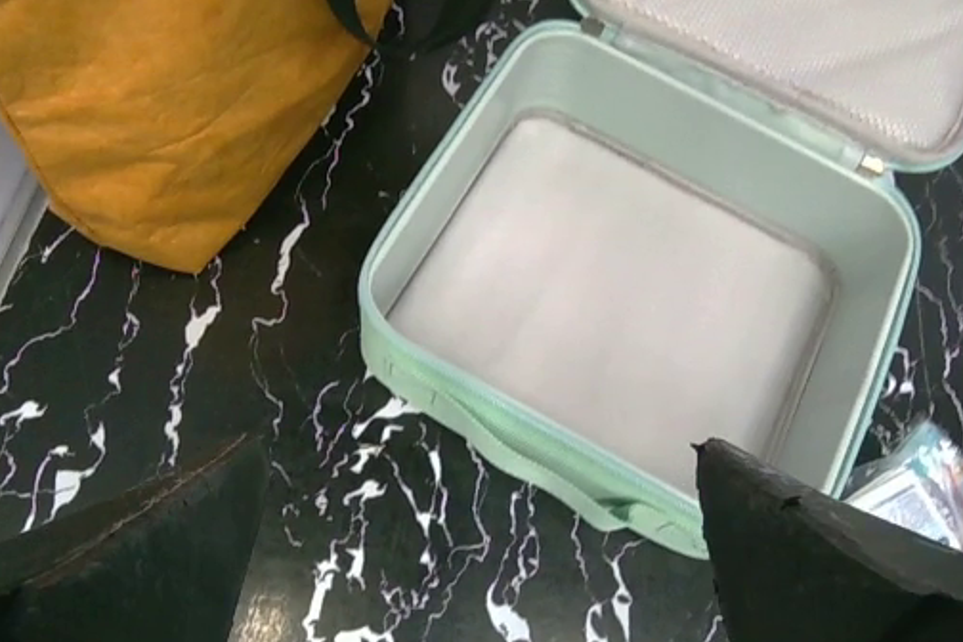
The fingertips would draw level with the yellow-and-cream tote bag at <140, 42> after a forward move of 21.6 cm.
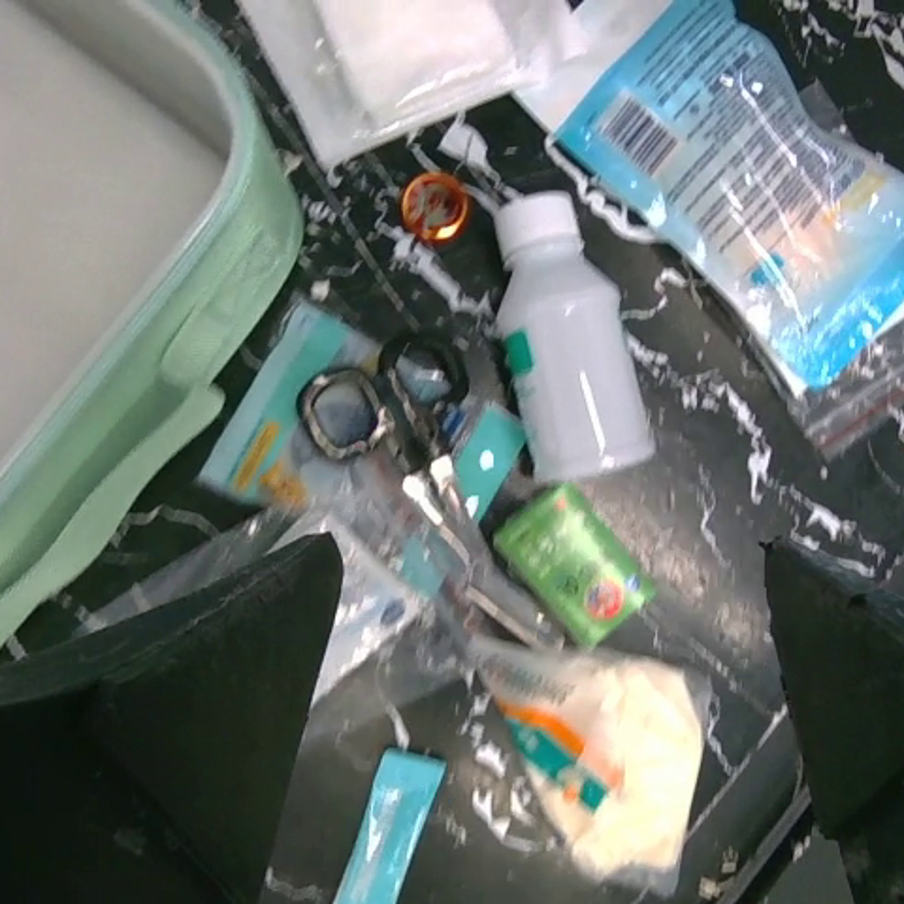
The fingertips would draw level with the white bottle after a forward move of 10.4 cm.
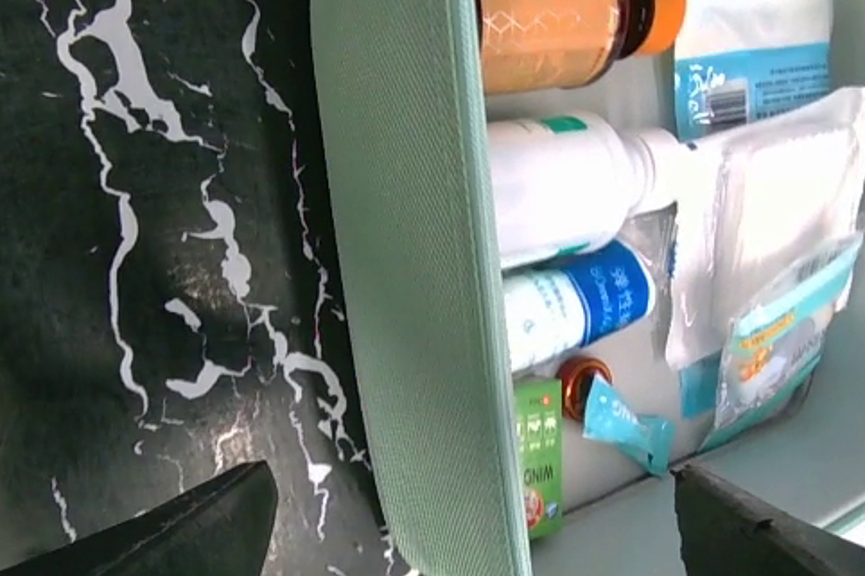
The fingertips would draw level with the orange cap at <666, 9> after a forward move of 15.7 cm.
